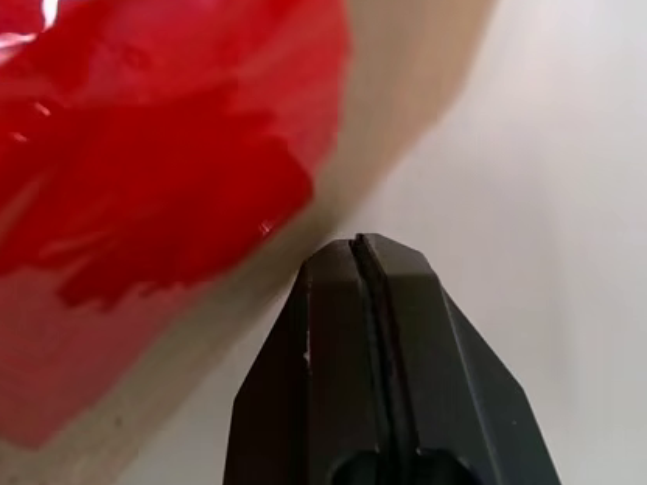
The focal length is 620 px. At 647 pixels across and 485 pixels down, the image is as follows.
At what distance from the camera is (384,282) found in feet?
0.243

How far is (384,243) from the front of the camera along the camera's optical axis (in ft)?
0.277

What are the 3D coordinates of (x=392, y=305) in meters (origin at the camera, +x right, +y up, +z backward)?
(0.008, -0.007, -0.070)

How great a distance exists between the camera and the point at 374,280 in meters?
0.076

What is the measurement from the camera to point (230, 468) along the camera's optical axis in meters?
0.060

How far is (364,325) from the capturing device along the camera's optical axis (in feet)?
0.228

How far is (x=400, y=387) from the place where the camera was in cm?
6.3

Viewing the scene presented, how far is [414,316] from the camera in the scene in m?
0.069

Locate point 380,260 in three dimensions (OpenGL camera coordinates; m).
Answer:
(0.007, -0.002, -0.079)

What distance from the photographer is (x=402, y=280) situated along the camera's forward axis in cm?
7.4

